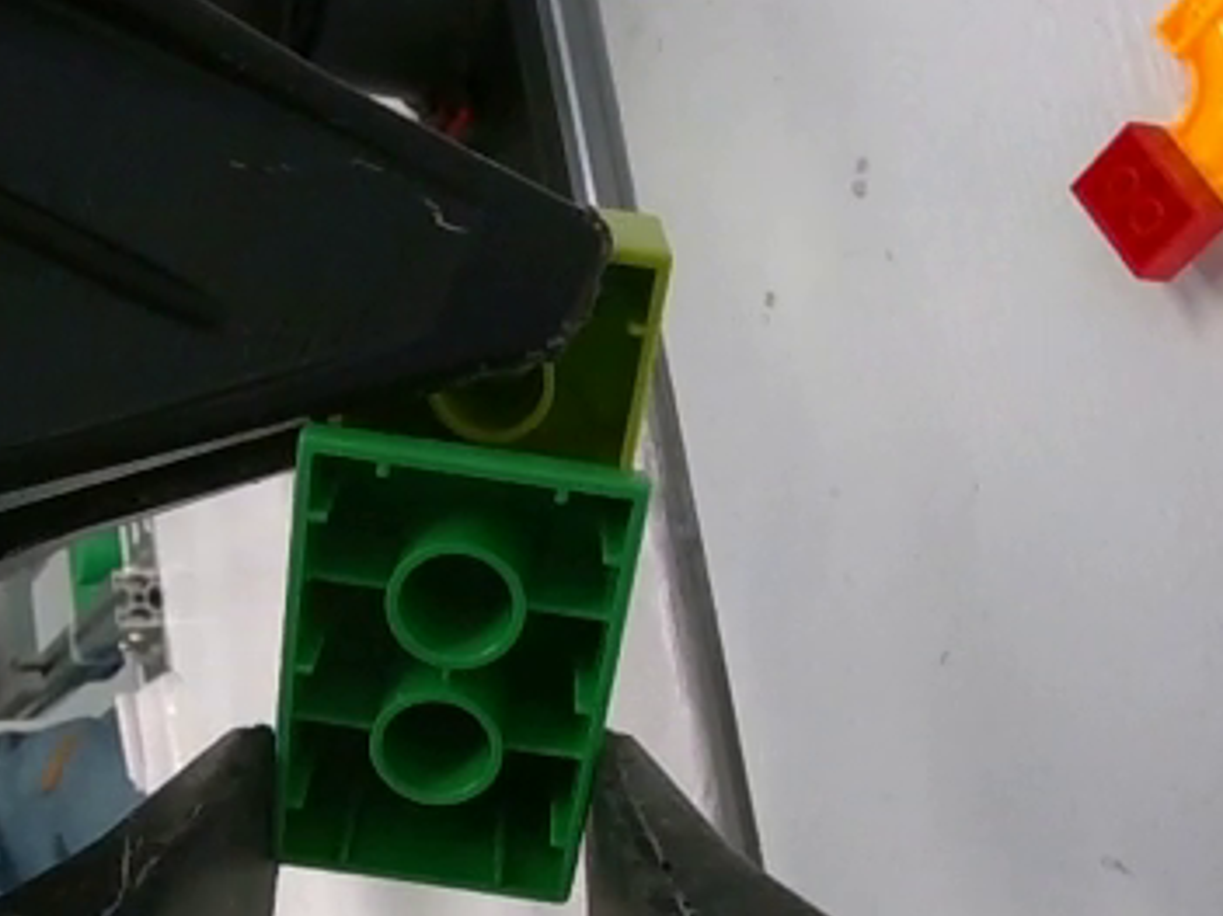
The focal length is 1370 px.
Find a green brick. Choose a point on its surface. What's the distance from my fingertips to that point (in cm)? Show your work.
Where the fingertips would meet: at (431, 759), depth ≈ 14.9 cm
Green brick: at (458, 569), depth ≈ 13.7 cm
Forward = object depth − fingertip depth = 13.7 − 14.9 = -1.2 cm
Right of the fingertips ≈ 0.3 cm
Down from the fingertips ≈ -2.0 cm
Straight-line distance = √(forward² + right² + down²) = √((-1.2)² + 0.3² + (-2.0)²) = 2.4 cm
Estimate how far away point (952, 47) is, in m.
0.295
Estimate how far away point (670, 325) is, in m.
0.389
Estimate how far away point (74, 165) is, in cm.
12.3
